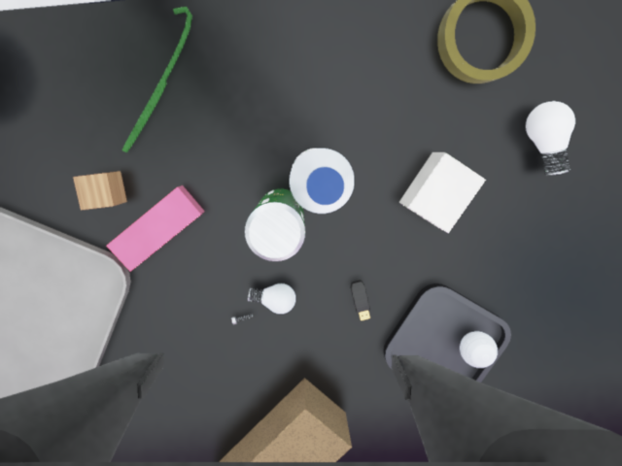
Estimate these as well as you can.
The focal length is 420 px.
Prompt: Tell me how far into the scene the plug seen at 361,299 sits, measured from the camera.
Response: about 513 millimeters

Prompt: What's the camera's distance to the surface at 567,90?
Response: about 481 millimeters

Prompt: What's farther from the viewpoint: the surface at 552,166 or the can seen at 276,226?
Response: the surface at 552,166

Prompt: Give me the direct distance from the surface at 552,166 to the surface at 567,90.
Response: about 94 millimeters

